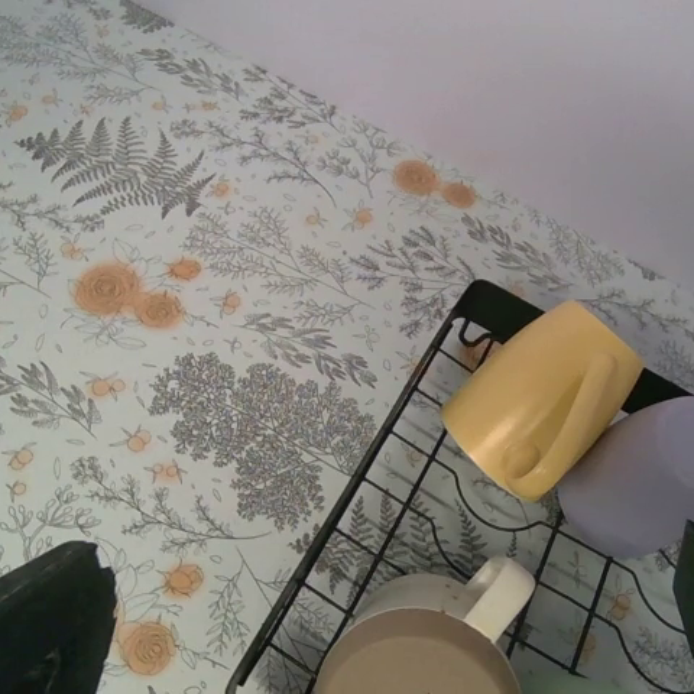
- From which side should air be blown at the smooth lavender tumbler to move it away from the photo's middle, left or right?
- Left
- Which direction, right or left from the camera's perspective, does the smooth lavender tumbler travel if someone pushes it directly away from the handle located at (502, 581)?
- Right
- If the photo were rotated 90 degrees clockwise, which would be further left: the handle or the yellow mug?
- The handle
